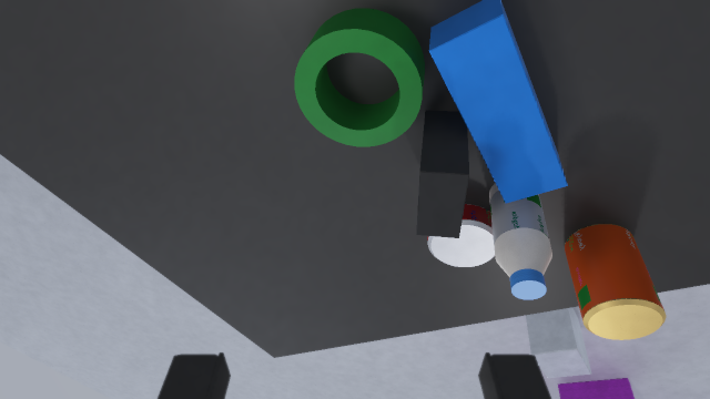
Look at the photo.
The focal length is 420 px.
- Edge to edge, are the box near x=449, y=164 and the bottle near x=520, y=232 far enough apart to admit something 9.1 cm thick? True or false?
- False
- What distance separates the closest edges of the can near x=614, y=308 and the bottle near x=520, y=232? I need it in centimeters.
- Approx. 6.7 cm
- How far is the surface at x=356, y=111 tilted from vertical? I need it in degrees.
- Approx. 0 degrees
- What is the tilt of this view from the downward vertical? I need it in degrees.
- Approx. 44 degrees
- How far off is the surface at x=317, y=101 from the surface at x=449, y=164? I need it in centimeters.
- Approx. 13.2 cm
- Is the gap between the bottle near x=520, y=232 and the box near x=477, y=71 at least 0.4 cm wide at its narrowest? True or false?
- True
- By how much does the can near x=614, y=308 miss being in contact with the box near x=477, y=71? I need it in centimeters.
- Approx. 11.2 cm
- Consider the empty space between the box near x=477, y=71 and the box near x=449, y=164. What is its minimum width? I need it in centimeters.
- Approx. 0.5 cm
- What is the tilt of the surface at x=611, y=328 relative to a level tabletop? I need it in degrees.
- Approx. 0 degrees
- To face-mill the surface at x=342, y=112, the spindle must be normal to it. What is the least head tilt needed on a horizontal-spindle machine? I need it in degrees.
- Approx. 0 degrees
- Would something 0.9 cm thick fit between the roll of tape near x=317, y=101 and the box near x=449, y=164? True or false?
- True
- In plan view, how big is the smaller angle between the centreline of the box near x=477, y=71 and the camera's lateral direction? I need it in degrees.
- Approx. 58 degrees
